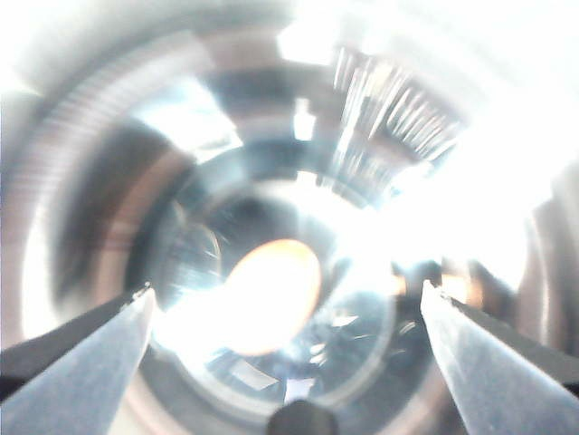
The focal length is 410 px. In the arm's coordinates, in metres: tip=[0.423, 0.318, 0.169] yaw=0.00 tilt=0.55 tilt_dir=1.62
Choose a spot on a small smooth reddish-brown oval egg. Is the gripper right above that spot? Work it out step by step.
Small smooth reddish-brown oval egg: pixel (272, 294)
Going straight down, the gripper lands at: (299, 293)
Offset right in the picture ~ -0.017 m
Offset up in the picture ~ 0.000 m
Picture right, in the arm's axes = (cos(yaw), sin(yaw)) = (cos(0.00), sin(0.00)) = (1.000, 0.000)
Picture up, in the arm's axes = (-sin(yaw), cos(yaw)) = (0.000, 1.000)
Move = offset right * picture right + offset up * picture up = -0.017 * (1.000, 0.000) + 0.000 * (0.000, 1.000) = (-0.017, 0.000) m
New position = tip + move = (0.423, 0.318) + (-0.017, 0.000) = (0.406, 0.318) m
Length of the move = sqrt((-0.017)**2 + 0.000**2) = 0.017 m
Lined up (within 0.02 m)? 0.017 < 0.02, so yes
